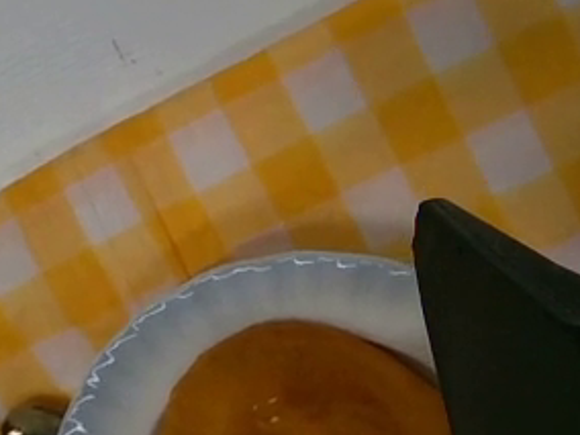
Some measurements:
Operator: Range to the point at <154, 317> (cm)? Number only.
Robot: 29.9
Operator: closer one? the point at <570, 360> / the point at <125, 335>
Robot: point at <570, 360>
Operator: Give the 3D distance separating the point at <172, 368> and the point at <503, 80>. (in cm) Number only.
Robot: 16.4
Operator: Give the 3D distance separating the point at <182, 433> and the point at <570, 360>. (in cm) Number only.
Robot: 20.9
